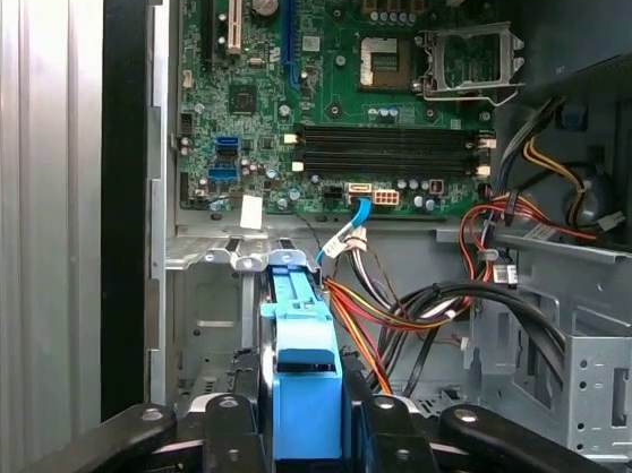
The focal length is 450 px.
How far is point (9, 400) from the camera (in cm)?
36.8
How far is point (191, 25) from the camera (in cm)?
34.4
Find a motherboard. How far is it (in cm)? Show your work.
Location: (349, 57)
Edge pixels: (180, 74), (512, 74)
Size in pixels = 512 - 180 = 332 px
True size: about 24.6 cm
Distance from the camera = focal length * true size / size in pixels = 450 * 24.6 / 332 = 33.3 cm
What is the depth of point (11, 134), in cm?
36.0
